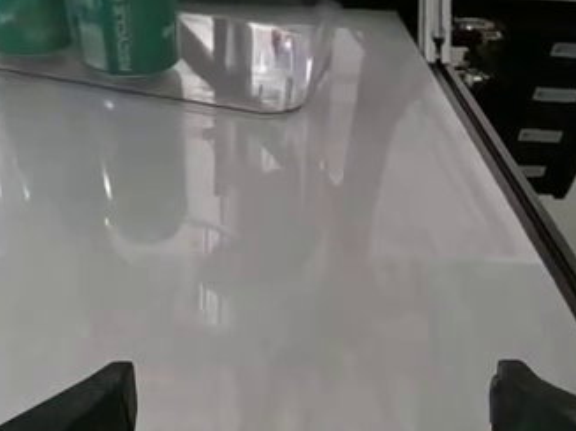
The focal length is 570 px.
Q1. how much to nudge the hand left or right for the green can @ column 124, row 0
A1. About 95 millimeters to the left.

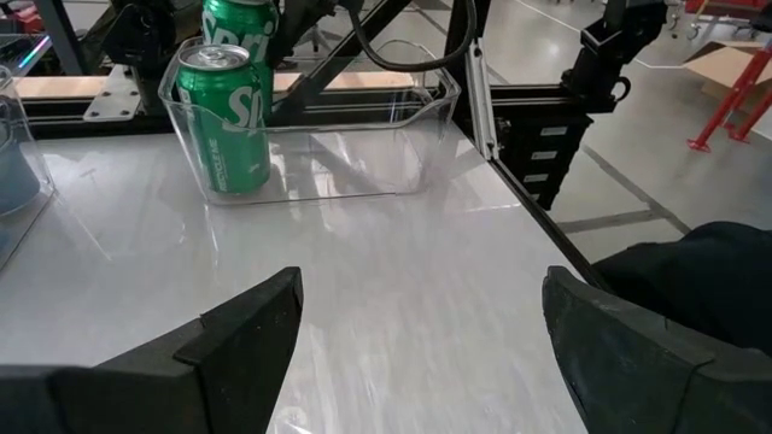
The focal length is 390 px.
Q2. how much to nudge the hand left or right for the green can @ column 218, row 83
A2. About 140 millimeters to the left.

